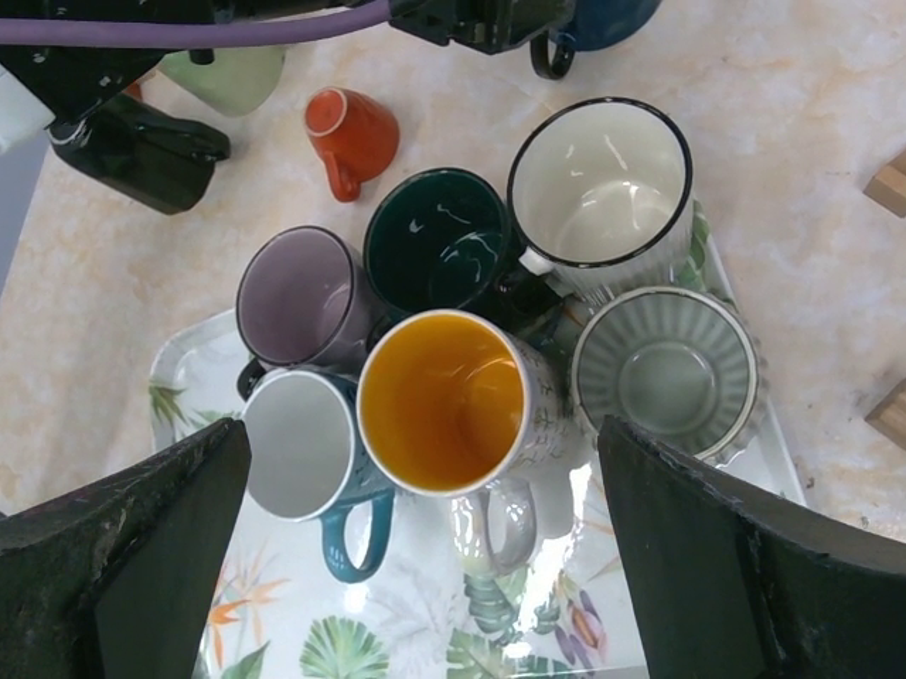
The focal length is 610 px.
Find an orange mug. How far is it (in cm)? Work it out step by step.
Position in the image: (353, 130)
Edge pixels: (335, 88), (373, 177)
Size in the image = √((373 − 335)² + (177 − 88)²) = 97 px
Actual size ≈ 6.8 cm
Depth = focal length × actual size ÷ size in the image = 610 × 6.8 ÷ 97 = 42.8 cm
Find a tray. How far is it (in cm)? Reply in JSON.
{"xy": [423, 623], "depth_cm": 39.8}
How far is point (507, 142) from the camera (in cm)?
43.5
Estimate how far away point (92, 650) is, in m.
0.081
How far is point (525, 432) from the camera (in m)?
0.267
